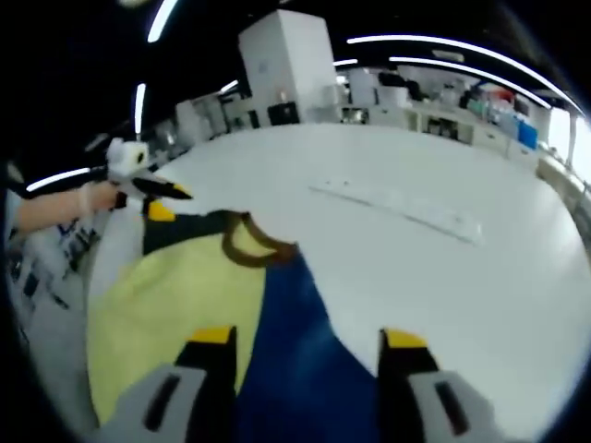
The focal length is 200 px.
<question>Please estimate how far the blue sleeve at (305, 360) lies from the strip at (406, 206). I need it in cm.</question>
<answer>Around 25.1 centimeters.</answer>
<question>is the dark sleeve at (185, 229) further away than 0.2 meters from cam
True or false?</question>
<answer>True.</answer>
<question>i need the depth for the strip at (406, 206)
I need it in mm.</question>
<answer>Around 265 millimeters.</answer>
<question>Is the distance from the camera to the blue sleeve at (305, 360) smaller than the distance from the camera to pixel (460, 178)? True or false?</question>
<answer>True.</answer>
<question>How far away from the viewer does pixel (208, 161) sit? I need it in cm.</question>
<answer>Around 75.5 centimeters.</answer>
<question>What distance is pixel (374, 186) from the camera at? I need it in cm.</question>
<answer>Around 32.1 centimeters.</answer>
